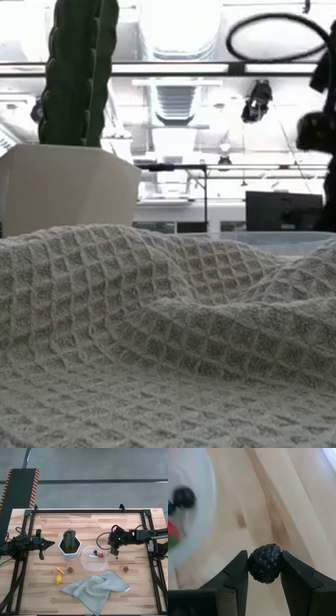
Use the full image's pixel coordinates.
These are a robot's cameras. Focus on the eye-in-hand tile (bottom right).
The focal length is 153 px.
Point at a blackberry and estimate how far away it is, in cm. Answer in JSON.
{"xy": [264, 563], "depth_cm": 9.7}
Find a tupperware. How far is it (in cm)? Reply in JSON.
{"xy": [205, 518], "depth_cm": 17.8}
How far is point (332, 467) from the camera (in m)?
0.220
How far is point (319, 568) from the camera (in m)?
0.173
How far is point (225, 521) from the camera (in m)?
0.179
